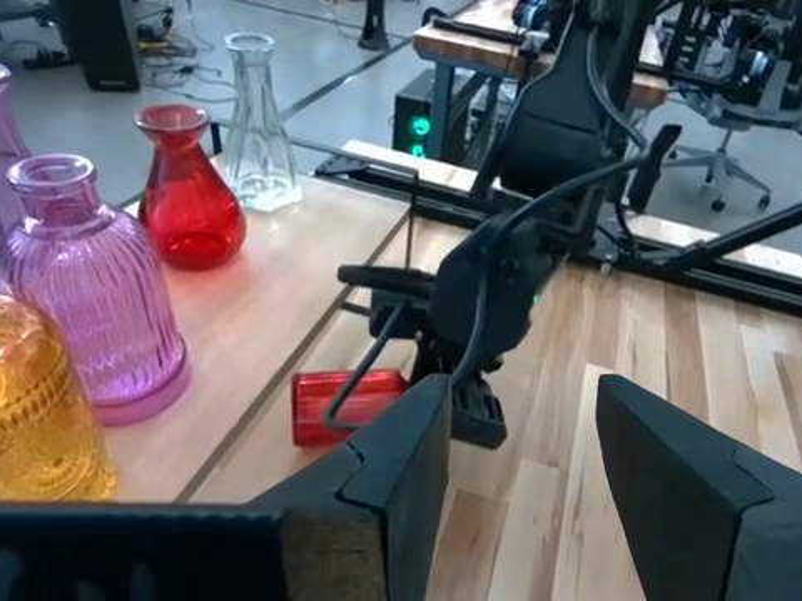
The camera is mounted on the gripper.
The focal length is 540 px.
Query: To grab the red vase near 191,216, should the gripper move toward the right or left side of the image?
Result: left
Query: If fog creeps into the image from the bottom edge, which of the red vase near 191,216 or the yellow vase near 24,444 is swallowed first?
Result: the yellow vase
Query: Would you be wrong to say the yellow vase near 24,444 is in neither the centre nor the right of the picture?
Result: no
